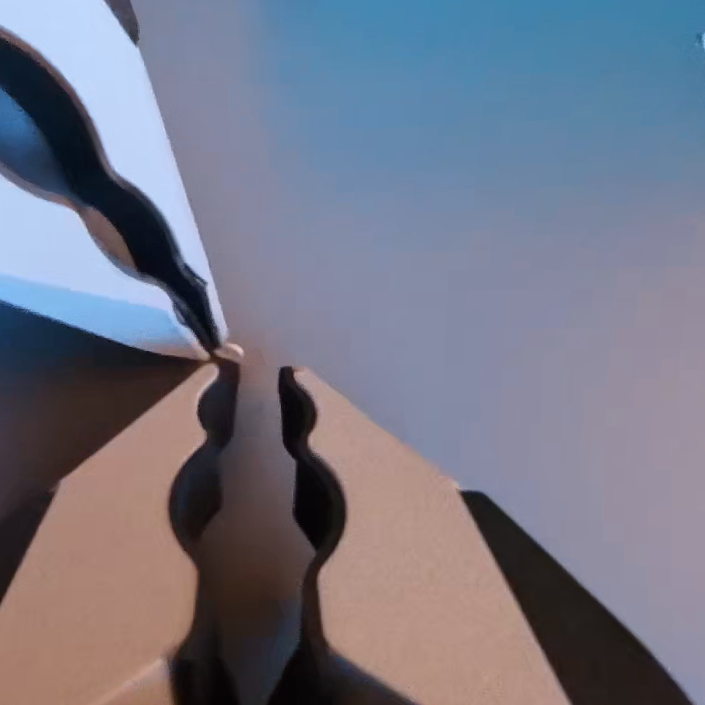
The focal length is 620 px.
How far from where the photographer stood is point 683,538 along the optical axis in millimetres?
170

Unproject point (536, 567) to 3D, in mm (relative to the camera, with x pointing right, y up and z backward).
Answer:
(23, -29, -83)

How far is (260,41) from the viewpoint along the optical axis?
19.6cm

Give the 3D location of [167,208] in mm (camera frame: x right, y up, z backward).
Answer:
(-40, 30, -132)

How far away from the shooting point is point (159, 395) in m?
0.151

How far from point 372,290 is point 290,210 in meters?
0.032

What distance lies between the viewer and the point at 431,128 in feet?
0.652

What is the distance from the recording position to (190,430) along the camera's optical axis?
105 millimetres

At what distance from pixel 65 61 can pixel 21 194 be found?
0.084 feet

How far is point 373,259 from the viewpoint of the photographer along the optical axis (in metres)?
0.179

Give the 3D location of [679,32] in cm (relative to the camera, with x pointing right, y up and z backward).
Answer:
(10.1, 10.0, -23.4)

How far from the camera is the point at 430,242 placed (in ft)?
0.606

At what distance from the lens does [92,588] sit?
72mm

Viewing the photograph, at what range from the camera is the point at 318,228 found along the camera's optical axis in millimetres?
178
